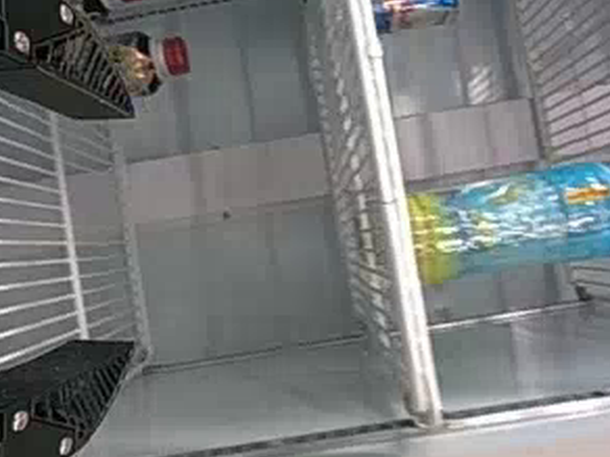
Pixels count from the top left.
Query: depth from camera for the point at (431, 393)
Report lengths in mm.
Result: 262 mm.
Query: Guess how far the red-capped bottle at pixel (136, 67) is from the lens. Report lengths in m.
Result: 0.453 m.
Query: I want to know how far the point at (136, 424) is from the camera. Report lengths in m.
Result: 0.389 m.
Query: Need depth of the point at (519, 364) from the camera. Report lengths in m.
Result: 0.389 m.
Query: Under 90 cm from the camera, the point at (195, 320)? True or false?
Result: True.
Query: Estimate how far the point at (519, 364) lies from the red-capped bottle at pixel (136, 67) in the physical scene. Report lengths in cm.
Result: 45.4 cm.
